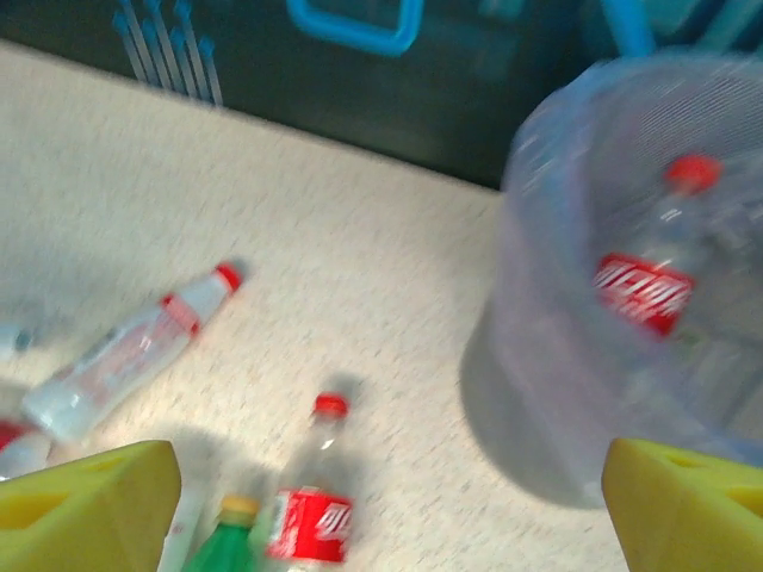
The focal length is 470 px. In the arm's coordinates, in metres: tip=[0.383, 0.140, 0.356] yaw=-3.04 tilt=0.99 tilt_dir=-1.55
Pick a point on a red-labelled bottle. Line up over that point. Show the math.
Red-labelled bottle: at (650, 280)
Going straight down, the gripper lands at: (348, 533)
Error right in the image ~ 0.192 m
Error up in the image ~ 0.141 m
Image right, in the arm's axes = (cos(yaw), sin(yaw)) = (cos(-3.04), sin(-3.04)) = (-0.995, -0.101)
Image up, in the arm's axes = (-sin(yaw), cos(yaw)) = (0.101, -0.995)
Move = error right * image right + error up * image up = 0.192 * (-0.995, -0.101) + 0.141 * (0.101, -0.995) = (-0.177, -0.160) m
Target = tip + move = (0.383, 0.140) + (-0.177, -0.160) = (0.206, -0.020) m
Distance to move = sqrt((-0.177)**2 + (-0.160)**2) = 0.239 m
Lined up before the move (within 0.02 m)? 0.239 >= 0.02, so no
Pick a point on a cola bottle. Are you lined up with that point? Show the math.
Cola bottle: at (312, 502)
Going straight down, the gripper lands at: (348, 533)
Error right in the image ~ -0.027 m
Error up in the image ~ 0.020 m
Image right, in the arm's axes = (cos(yaw), sin(yaw)) = (cos(-3.04), sin(-3.04)) = (-0.995, -0.101)
Image up, in the arm's axes = (-sin(yaw), cos(yaw)) = (0.101, -0.995)
Move = error right * image right + error up * image up = -0.027 * (-0.995, -0.101) + 0.020 * (0.101, -0.995) = (0.029, -0.017) m
Target = tip + move = (0.383, 0.140) + (0.029, -0.017) = (0.412, 0.123) m
Distance to move = sqrt(0.029**2 + (-0.017)**2) = 0.034 m
Lined up (within 0.02 m)? 0.034 >= 0.02, so no
